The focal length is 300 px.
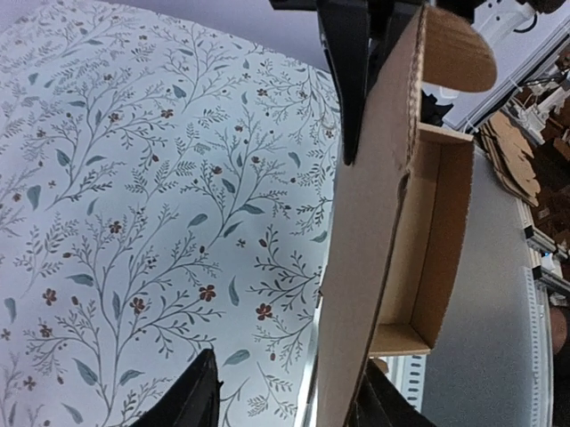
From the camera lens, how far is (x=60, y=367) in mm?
208

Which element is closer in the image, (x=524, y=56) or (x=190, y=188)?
(x=190, y=188)

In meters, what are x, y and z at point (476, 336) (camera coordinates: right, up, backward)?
(0.312, -0.206, -0.389)

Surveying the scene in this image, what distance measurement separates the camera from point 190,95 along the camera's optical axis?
0.42 m

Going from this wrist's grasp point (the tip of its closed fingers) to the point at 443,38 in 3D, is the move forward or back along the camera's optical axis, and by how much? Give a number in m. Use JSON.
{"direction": "back", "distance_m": 0.029}

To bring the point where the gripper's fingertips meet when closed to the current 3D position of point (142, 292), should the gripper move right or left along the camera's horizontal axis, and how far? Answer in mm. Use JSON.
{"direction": "left", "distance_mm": 142}

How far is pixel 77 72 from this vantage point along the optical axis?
0.37 meters

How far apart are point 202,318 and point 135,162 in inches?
7.91

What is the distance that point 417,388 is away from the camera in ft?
1.04

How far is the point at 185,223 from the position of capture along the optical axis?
0.33 meters

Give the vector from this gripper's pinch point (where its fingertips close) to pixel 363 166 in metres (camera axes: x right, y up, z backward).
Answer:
(0.032, 0.069, -0.023)

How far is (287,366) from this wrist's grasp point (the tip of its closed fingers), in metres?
0.23

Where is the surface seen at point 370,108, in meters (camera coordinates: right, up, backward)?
(0.034, 0.039, -0.110)

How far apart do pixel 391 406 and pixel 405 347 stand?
0.18 metres

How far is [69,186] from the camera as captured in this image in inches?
11.53

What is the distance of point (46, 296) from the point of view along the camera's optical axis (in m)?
0.23

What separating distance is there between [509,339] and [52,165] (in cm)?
76.5

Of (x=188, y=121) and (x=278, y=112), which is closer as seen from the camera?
(x=188, y=121)

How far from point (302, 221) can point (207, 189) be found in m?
0.12

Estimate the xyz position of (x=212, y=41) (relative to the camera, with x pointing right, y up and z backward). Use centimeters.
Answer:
(-13.2, 31.5, -50.3)

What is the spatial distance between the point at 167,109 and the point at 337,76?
34.2 cm

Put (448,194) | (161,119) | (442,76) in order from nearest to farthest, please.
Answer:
(442,76)
(448,194)
(161,119)

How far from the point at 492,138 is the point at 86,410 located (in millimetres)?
994

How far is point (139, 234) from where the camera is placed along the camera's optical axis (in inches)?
11.87

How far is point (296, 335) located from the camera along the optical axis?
309mm

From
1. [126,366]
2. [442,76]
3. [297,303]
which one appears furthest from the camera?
[297,303]

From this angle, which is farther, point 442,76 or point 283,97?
point 283,97
